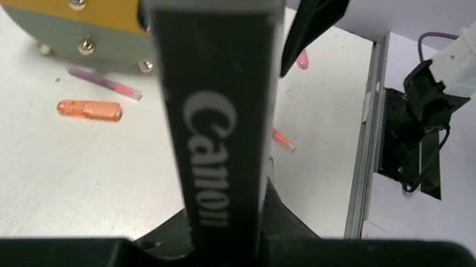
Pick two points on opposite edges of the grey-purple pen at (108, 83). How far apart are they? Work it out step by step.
Real size ~ 12.2 cm
Edges: (68, 68), (142, 96)
Size in pixels = sqrt((142 - 68)**2 + (96 - 68)**2) = 79 px
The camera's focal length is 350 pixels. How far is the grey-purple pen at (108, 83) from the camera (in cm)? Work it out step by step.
Distance = focal length * real size / size in pixels = 350 * 12.2 / 79 = 54.1 cm
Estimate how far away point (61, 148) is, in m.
0.467
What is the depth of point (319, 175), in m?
0.544
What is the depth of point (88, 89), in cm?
52.6
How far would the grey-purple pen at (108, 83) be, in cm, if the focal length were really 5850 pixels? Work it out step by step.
Distance = focal length * real size / size in pixels = 5850 * 12.2 / 79 = 903.4 cm
